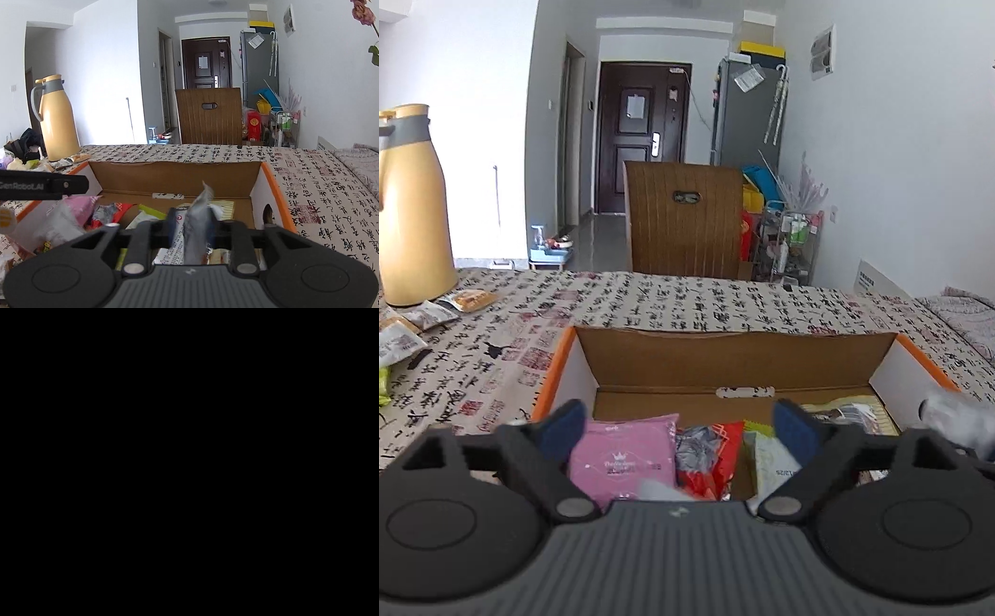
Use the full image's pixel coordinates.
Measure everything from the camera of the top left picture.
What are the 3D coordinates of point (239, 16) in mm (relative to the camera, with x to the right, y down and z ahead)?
(1085, -3052, 3358)

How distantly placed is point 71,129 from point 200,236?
25.96 inches

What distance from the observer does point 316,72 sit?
116.2 cm

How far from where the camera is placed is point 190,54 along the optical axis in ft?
13.798

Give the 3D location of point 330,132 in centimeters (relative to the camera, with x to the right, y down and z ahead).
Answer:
(93.5, -16.2, 102.4)

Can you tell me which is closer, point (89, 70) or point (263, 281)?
point (263, 281)

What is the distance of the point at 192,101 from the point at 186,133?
7.37 inches

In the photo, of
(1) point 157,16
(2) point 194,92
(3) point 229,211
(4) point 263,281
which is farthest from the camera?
(1) point 157,16

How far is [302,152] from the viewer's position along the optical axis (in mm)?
503

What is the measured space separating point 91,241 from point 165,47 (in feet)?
13.735

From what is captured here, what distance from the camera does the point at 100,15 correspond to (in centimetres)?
221.7

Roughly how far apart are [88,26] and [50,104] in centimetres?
290.1

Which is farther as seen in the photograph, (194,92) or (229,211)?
(194,92)

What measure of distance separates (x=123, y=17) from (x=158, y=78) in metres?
1.271

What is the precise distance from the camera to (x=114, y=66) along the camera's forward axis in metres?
2.493

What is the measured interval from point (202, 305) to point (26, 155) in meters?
2.459

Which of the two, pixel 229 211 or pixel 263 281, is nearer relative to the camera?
pixel 263 281

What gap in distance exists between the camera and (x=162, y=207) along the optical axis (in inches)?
12.01

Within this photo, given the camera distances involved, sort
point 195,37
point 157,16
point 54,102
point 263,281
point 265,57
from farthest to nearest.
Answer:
point 195,37 > point 157,16 > point 265,57 > point 54,102 > point 263,281

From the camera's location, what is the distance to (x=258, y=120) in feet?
5.388

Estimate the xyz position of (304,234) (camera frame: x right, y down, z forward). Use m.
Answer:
(0.159, 0.107, 0.213)

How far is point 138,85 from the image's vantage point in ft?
8.323

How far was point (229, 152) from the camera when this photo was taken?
0.530m
